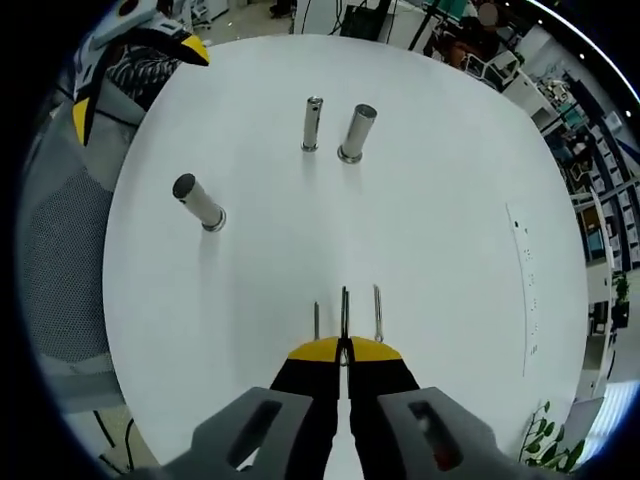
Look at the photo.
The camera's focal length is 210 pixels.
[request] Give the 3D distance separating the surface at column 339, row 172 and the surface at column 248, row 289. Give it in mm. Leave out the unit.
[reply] 141
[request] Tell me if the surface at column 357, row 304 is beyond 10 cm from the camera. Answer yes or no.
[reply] yes
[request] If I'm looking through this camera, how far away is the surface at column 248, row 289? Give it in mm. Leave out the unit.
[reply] 165
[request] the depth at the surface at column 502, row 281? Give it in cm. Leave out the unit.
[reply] 21.5
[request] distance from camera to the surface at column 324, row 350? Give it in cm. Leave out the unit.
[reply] 9.2
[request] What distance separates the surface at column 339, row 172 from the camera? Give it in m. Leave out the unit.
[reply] 0.206
